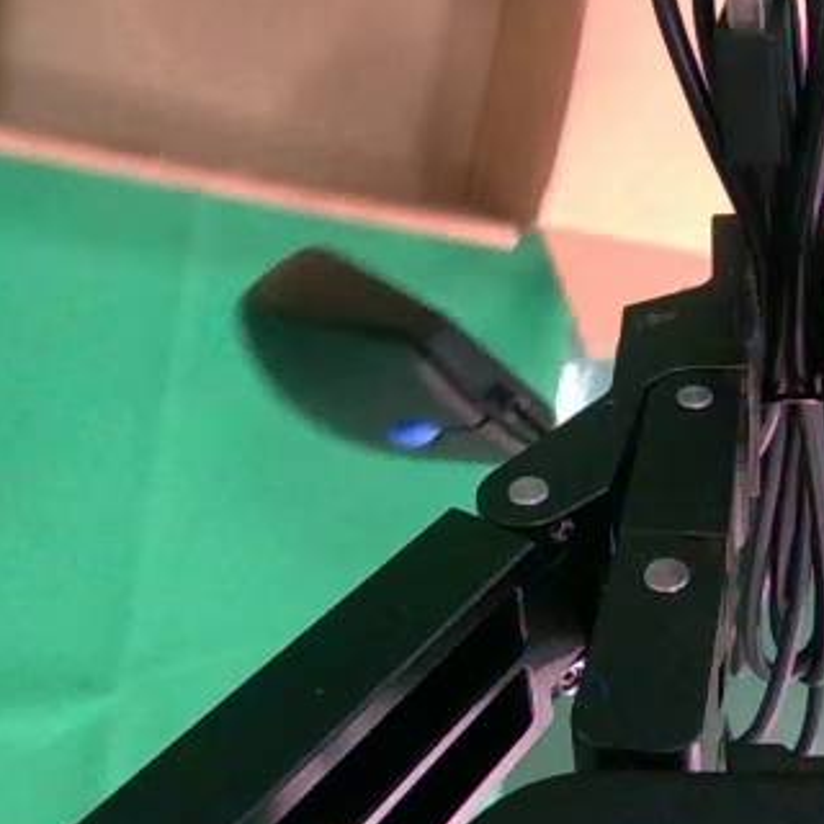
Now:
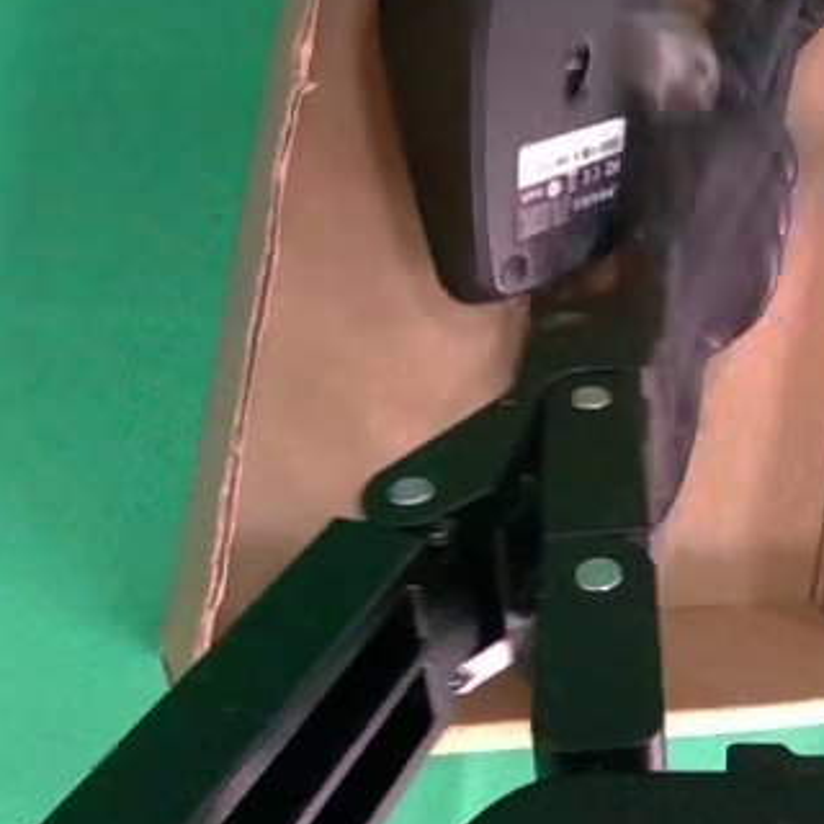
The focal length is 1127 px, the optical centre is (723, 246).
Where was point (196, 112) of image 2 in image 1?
out of view
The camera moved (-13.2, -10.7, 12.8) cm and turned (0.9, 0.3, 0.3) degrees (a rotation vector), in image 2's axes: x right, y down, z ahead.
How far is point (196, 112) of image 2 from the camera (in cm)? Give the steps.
Same point in image 1: out of view, so can't triangulate
Depth: about 22.4 cm
